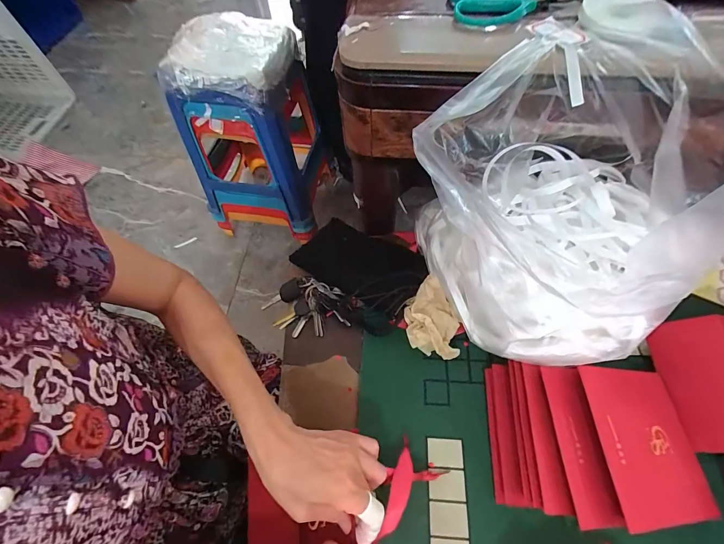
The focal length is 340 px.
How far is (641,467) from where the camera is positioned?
323mm

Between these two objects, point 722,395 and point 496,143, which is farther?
point 722,395

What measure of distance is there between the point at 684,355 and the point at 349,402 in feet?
1.277

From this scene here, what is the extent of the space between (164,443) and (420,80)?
0.435 meters

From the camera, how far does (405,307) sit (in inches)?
17.39

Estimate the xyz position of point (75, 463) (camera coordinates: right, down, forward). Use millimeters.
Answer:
(-205, 136, 240)

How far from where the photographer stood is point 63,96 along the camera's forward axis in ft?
5.531

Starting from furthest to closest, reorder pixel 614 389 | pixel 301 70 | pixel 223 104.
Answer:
1. pixel 301 70
2. pixel 223 104
3. pixel 614 389

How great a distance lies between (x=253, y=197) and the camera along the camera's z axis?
1.004 m

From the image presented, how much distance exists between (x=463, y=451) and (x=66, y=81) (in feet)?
7.742

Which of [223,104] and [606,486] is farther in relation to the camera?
[223,104]

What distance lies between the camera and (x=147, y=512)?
30.4cm

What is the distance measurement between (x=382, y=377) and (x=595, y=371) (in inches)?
9.36

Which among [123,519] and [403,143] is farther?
[403,143]

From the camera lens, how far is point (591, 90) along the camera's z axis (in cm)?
32.2

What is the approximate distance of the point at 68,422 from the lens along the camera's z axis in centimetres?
23.1

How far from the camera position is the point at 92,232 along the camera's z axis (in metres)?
0.292

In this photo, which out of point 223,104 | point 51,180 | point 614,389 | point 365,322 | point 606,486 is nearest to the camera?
point 51,180

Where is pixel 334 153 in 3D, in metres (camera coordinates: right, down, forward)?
(-0.100, -0.434, 1.229)

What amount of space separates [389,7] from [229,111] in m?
0.543

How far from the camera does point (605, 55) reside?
12.24 inches

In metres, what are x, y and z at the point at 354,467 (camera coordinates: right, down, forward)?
(-0.007, 0.177, 0.306)

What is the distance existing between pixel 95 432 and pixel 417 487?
12.19 inches
